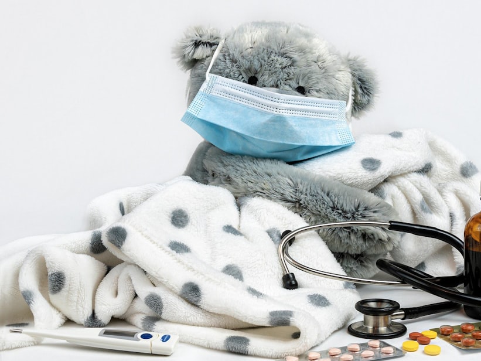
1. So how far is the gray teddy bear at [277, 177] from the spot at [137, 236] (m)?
Just about 0.182 m.
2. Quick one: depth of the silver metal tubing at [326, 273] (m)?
About 0.954 m from the camera.
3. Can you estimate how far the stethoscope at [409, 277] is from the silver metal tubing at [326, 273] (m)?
They're about 0.082 m apart.
